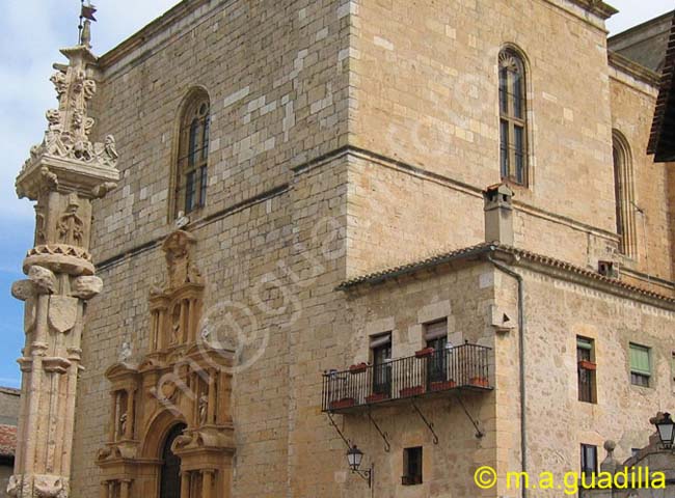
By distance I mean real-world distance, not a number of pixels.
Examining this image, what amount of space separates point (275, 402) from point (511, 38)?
9.41 metres

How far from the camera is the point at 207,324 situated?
2367 centimetres

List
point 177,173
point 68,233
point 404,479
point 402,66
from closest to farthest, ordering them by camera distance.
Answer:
point 68,233
point 404,479
point 402,66
point 177,173

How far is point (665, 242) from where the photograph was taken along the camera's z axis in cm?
2808

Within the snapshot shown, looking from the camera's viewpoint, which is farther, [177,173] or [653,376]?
[177,173]

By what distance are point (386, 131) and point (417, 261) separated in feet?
8.69

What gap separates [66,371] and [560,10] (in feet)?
54.9

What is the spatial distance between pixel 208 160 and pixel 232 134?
104 centimetres

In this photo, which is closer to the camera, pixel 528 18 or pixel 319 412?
pixel 319 412

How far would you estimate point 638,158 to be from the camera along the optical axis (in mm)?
28188

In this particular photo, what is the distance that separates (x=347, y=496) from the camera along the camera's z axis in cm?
1909

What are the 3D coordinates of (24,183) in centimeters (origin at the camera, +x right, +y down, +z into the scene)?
(-371, -78, 1358)

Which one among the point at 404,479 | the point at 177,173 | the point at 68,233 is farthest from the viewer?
the point at 177,173

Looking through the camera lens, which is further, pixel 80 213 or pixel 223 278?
pixel 223 278

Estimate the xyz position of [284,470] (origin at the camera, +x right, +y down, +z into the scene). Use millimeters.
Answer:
(-963, 3994, 20656)

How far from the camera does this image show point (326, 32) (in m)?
22.4

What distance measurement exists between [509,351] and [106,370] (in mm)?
11552

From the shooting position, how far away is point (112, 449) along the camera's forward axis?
24.7 m

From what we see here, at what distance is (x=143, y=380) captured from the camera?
974 inches

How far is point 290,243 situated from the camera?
22.1 metres

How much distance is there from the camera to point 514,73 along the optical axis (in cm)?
2472

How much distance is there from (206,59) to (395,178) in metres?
6.81

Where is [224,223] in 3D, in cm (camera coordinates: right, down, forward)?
(-237, -53, 2409)
